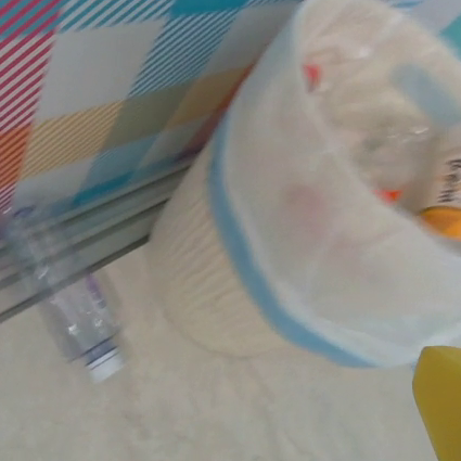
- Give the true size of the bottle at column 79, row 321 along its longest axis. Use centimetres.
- 18.4 cm
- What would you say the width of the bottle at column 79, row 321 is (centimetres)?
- 5.9 cm
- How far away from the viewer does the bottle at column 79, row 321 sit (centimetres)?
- 39.6 cm
